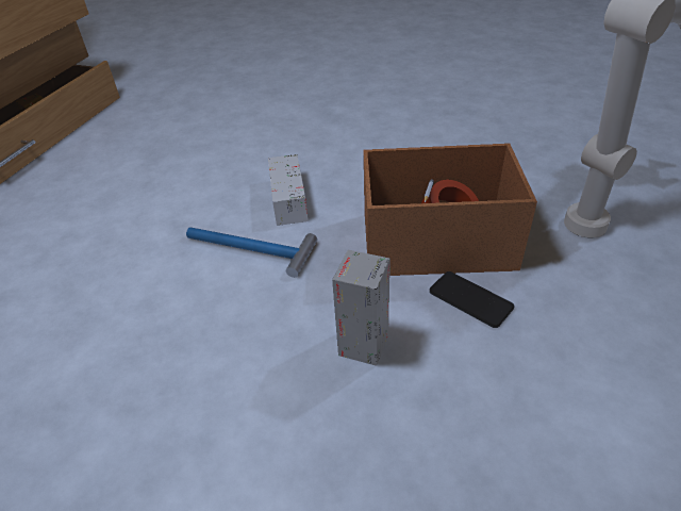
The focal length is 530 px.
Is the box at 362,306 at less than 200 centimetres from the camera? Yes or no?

Yes.

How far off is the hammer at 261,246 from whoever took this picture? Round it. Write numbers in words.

One hundred eleven centimetres.

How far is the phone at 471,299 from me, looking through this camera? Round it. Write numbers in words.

Ninety-nine centimetres.

